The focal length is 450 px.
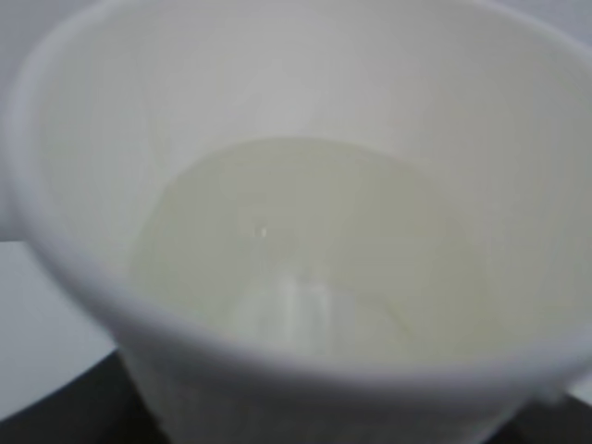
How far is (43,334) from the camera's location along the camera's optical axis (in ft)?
0.804

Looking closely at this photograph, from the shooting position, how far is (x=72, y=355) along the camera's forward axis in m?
0.236

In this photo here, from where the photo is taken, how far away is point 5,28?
0.822 feet

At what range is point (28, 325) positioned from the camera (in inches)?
9.82

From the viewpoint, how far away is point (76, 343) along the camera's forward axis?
24.2cm

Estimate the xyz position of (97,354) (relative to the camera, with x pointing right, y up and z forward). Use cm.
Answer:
(-10.3, -7.7, 23.8)

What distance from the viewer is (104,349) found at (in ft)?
0.793

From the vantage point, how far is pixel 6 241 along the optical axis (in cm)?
32.3

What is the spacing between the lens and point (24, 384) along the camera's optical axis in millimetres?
220

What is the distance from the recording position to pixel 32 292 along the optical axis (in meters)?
0.268
